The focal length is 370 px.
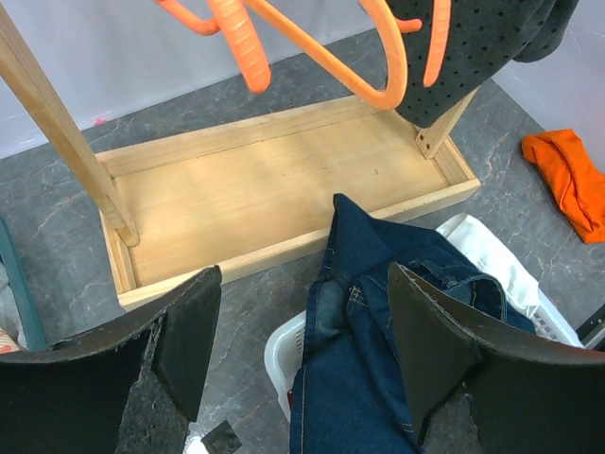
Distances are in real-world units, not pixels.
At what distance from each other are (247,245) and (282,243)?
0.227 ft

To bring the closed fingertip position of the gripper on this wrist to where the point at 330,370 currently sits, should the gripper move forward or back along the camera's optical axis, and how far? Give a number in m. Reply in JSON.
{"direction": "forward", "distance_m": 0.241}

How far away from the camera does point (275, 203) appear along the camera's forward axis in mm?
597

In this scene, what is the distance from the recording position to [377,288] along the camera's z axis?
40.4 cm

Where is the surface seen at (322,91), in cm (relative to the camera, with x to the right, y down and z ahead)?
(2.9, -26.8, 72.2)

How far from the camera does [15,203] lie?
0.544 m

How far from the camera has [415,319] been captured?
0.366 ft

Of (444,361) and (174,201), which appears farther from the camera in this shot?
(174,201)

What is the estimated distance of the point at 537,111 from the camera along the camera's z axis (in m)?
0.770

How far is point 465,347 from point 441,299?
0.097 ft

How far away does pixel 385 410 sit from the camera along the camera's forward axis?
37.4cm

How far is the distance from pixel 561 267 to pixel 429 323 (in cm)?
66.1

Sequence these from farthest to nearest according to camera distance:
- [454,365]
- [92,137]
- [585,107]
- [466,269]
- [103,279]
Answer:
[585,107], [92,137], [103,279], [466,269], [454,365]

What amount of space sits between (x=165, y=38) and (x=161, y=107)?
118mm

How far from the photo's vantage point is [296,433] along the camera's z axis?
346 millimetres

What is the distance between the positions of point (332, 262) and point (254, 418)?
8.71 inches

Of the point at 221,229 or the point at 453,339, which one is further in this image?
the point at 221,229

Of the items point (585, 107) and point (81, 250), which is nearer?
point (81, 250)

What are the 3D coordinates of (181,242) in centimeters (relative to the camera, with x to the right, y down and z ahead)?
(-18.8, 2.1, 54.9)

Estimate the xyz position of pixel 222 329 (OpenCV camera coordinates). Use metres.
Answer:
(-0.117, 0.139, 0.509)

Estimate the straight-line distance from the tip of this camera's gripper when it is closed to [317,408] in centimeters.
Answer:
26.2

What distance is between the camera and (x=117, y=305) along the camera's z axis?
50.3 cm

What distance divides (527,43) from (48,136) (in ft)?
1.430

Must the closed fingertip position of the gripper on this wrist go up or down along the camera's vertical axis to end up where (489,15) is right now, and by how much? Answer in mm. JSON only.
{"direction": "up", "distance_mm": 218}

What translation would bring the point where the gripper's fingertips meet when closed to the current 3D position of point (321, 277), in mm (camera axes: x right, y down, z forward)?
(19, 44, 325)

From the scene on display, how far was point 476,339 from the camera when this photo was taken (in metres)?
0.077

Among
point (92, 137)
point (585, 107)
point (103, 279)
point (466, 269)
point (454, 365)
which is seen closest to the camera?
point (454, 365)
